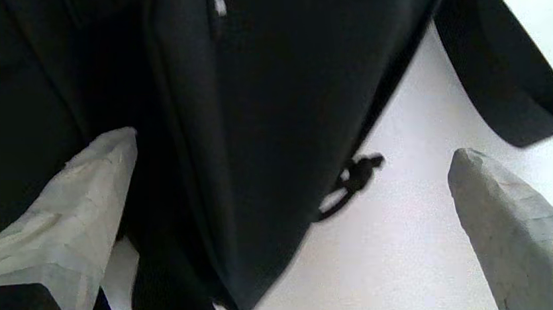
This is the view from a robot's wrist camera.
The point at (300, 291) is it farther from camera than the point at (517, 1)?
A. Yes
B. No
B. No
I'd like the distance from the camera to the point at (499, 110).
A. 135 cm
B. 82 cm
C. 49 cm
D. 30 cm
D. 30 cm
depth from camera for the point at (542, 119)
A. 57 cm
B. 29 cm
B. 29 cm
